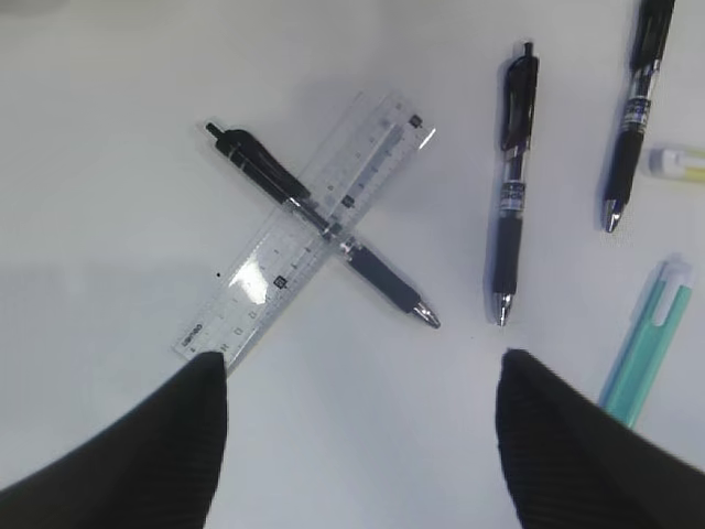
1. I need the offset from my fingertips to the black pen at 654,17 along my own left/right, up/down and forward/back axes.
15.9 centimetres to the right, 8.2 centimetres up and 21.9 centimetres forward
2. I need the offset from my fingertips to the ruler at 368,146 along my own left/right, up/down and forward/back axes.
0.4 centimetres to the right, 2.3 centimetres up and 16.8 centimetres forward
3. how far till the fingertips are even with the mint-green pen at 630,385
13.0 centimetres
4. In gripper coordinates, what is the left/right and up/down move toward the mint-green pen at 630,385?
13.5 centimetres to the right and 9.0 centimetres down
